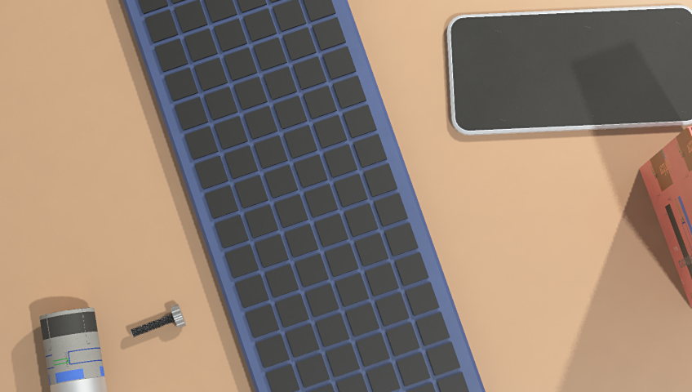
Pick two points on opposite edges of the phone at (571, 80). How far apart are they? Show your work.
Actual span ~ 7.4 cm
Opposite edges: (568, 10), (574, 129)
Apparent span = sqrt((574 - 568)**2 + (129 - 10)**2) = 119 px
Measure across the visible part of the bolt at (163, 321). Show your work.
Actual span ~ 3.4 cm
Opposite edges: (131, 334), (182, 314)
Apparent span = sqrt((182 - 131)**2 + (334 - 314)**2) = 55 px
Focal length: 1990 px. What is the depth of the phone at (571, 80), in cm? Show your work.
Depth = focal length * actual span / apparent span = 1990 * 7.4 / 119 = 123.7 cm
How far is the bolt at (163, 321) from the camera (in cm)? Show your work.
Depth = focal length * actual span / apparent span = 1990 * 3.4 / 55 = 123.0 cm
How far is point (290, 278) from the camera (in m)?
1.193
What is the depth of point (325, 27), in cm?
121.0
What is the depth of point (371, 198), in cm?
120.2
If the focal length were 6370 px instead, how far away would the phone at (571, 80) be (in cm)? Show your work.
Depth = focal length * actual span / apparent span = 6370 * 7.4 / 119 = 396.1 cm
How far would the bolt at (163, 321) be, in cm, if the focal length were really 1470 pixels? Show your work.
Depth = focal length * actual span / apparent span = 1470 * 3.4 / 55 = 90.9 cm
